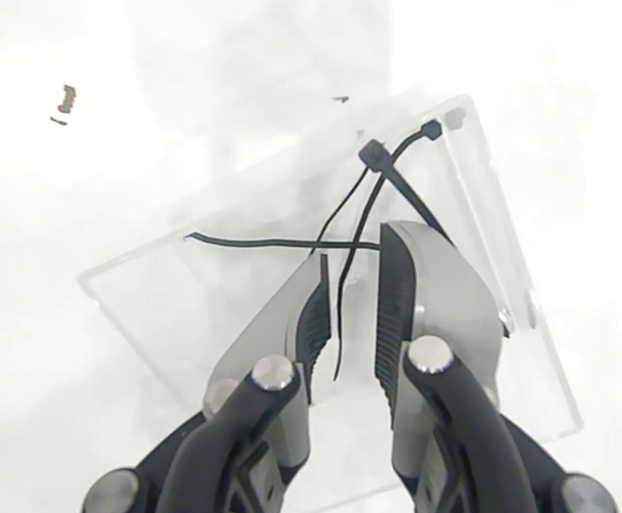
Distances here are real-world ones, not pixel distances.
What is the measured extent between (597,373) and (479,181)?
0.297 feet

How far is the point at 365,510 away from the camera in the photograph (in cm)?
20.1

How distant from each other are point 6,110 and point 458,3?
5.04 inches

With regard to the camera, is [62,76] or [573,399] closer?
[62,76]

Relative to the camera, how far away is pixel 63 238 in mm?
151

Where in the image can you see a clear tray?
(173, 298)

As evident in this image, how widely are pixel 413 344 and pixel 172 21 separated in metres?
0.10

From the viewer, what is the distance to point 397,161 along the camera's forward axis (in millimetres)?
130

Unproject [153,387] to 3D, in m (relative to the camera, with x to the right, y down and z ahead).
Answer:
(-0.059, 0.050, 0.178)

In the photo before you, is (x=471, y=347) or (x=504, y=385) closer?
(x=471, y=347)

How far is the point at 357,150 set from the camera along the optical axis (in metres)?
0.13

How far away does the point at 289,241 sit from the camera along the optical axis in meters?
0.14

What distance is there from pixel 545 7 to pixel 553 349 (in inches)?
4.38

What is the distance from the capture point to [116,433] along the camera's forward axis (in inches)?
7.49

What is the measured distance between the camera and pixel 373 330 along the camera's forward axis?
0.512 ft

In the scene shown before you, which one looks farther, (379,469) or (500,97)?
(379,469)

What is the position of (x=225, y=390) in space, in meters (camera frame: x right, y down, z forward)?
(-0.016, 0.026, 0.089)

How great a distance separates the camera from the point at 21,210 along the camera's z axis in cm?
14.8
